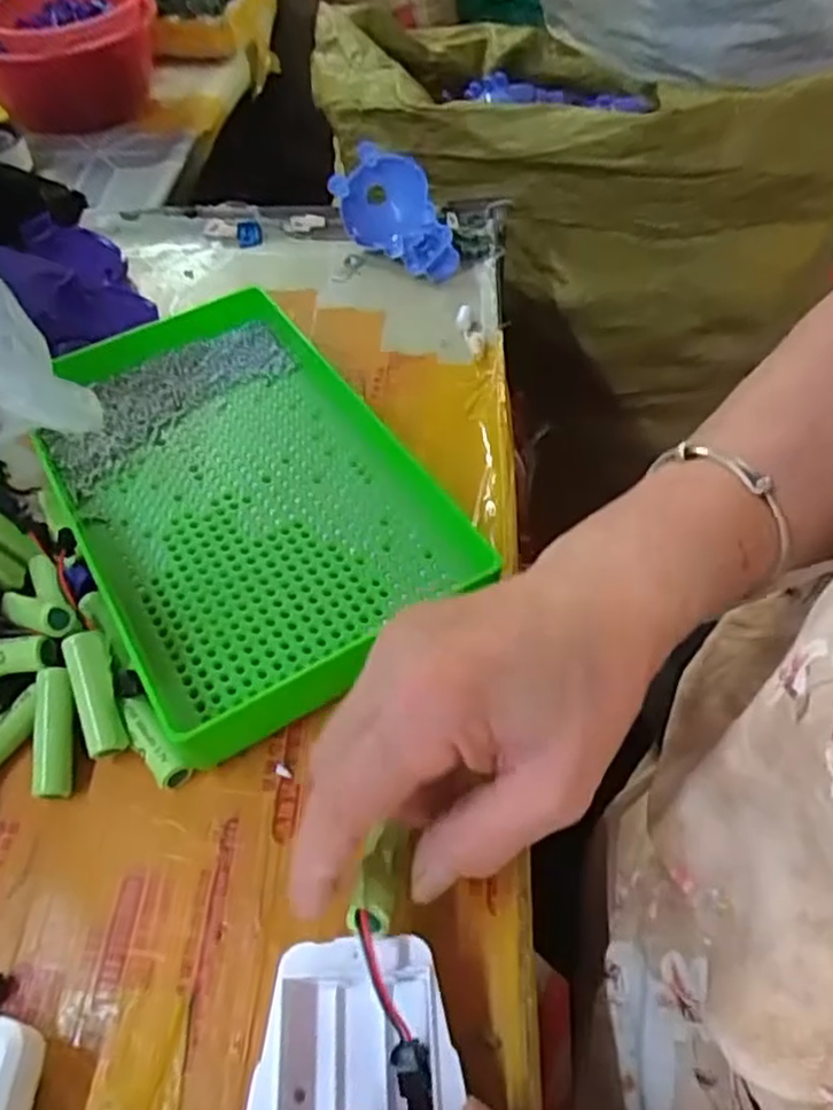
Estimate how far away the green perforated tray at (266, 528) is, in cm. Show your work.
Opposite edges: (139, 327), (343, 695)
True size ≈ 20.5 cm
Size in pixels = √((343 - 139)² + (695 - 327)²) = 421 px
Focal length ≈ 780 px
Distance from the camera = focal length · true size / size in pixels = 780 · 20.5 / 421 = 38.0 cm
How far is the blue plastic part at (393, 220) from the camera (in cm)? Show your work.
Opposite edges: (363, 142), (428, 280)
True size ≈ 10.0 cm
Size in pixels = √((428 - 363)² + (280 - 142)²) = 153 px
Distance from the camera = focal length · true size / size in pixels = 780 · 10.0 / 153 = 51.0 cm
